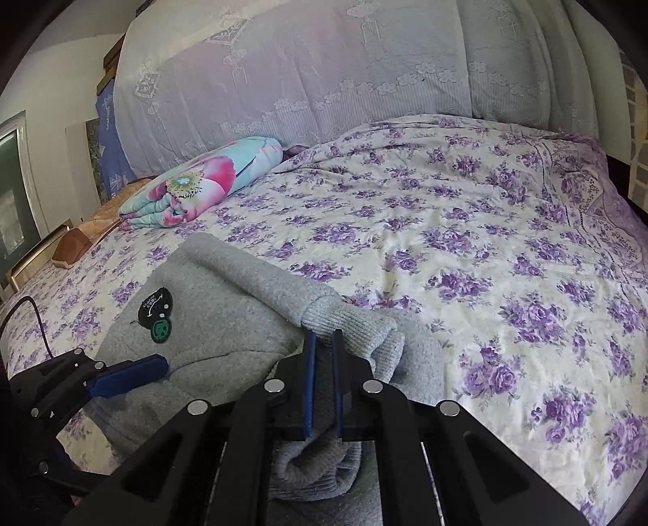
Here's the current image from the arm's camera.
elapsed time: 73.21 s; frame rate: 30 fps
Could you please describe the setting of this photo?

It is an indoor room with a bed covered in patterned fabric.

Need depth of the purple-flowered sheet seen at 486,251 from the camera. Measure in inches.

10.3 in

So which is further, the point at 374,131 or the point at 418,274?

The point at 374,131

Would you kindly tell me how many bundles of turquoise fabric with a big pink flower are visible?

There is one.

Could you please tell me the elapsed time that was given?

The elapsed time given is 73.21 s.

I want the one farther from the camera, the spot seen at 357,328 or the rolled floral blanket seen at 203,186.

The rolled floral blanket

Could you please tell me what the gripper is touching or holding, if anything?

Grey knitted fabric

